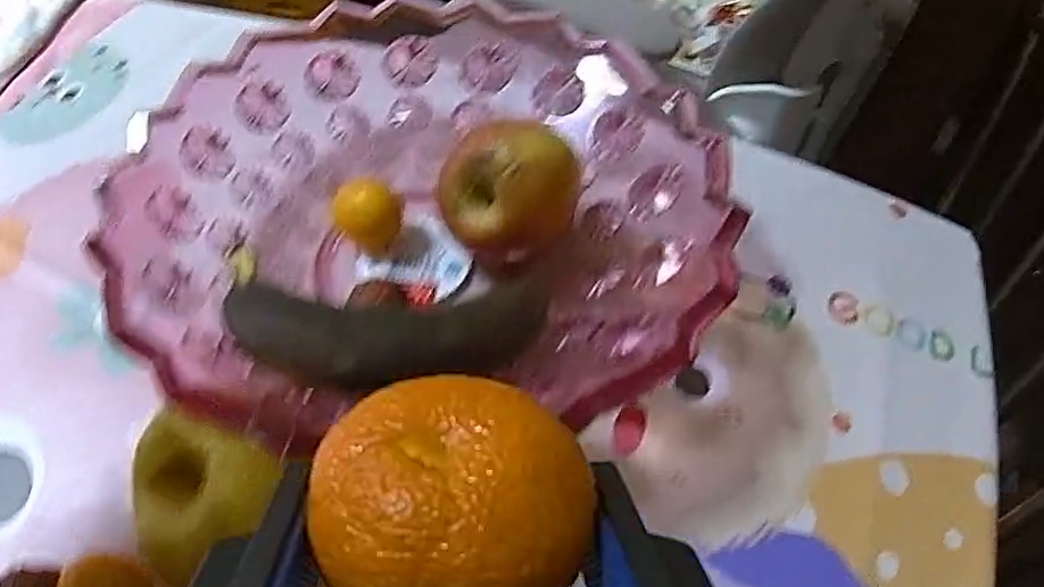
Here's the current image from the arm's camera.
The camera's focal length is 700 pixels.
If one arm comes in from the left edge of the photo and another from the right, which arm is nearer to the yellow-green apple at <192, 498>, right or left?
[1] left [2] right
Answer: 1
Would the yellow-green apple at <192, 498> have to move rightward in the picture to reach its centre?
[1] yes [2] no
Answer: 1
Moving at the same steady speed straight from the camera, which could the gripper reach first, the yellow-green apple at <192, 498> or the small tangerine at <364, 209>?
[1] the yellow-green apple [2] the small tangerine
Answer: 1
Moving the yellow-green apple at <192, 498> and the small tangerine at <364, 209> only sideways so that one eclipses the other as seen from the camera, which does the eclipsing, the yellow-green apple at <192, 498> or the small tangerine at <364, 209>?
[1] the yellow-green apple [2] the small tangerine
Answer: 1
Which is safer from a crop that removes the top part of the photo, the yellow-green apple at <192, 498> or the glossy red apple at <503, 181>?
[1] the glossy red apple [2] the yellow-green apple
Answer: 2
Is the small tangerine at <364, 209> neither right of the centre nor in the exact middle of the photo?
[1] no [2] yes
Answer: 2
